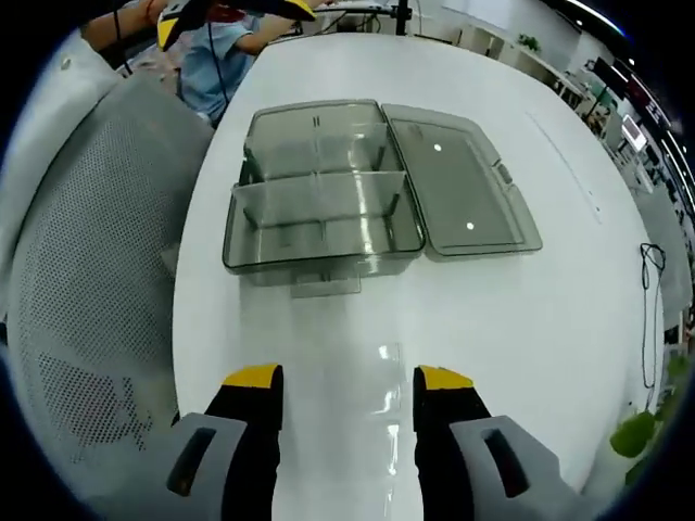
Operator: how much farther is the spot at pixel (236, 170) compared to the spot at pixel (437, 361)
(A) 6 centimeters
(B) 1 centimeter
(C) 13 centimeters
(D) 3 centimeters
Robot: A
Operator: how much farther is the spot at pixel (227, 174) compared to the spot at pixel (528, 259)
I need it in cm. A rough figure will do.
Robot: 3 centimeters.
Operator: how much farther is the spot at pixel (268, 90) compared to the spot at pixel (293, 218)
(A) 9 centimeters
(B) 14 centimeters
Robot: A
Operator: How far into the scene is the spot at pixel (491, 129), counting from the camera?
(A) 102 centimeters
(B) 49 centimeters
(C) 24 centimeters
Robot: C
Operator: Find the distance between the spot at pixel (293, 218) and the spot at pixel (268, 90).
(A) 18 centimeters
(B) 26 centimeters
Robot: B
